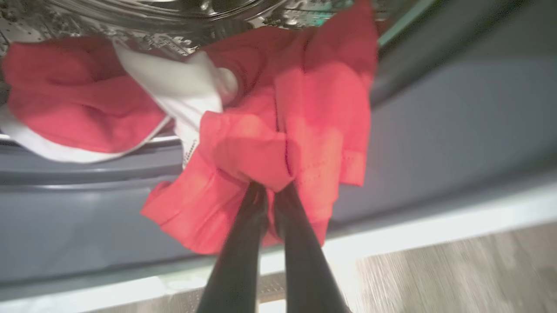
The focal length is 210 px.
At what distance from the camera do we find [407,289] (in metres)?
0.456

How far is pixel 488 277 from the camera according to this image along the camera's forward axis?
0.489 meters

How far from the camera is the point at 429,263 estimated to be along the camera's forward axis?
485mm

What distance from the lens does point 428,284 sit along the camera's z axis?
46.6 centimetres

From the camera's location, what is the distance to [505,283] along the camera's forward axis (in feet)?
1.601

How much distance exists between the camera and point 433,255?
19.42 inches

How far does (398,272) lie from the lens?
467 mm

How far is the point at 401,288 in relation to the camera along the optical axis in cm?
45.6

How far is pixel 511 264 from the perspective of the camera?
50.8 centimetres
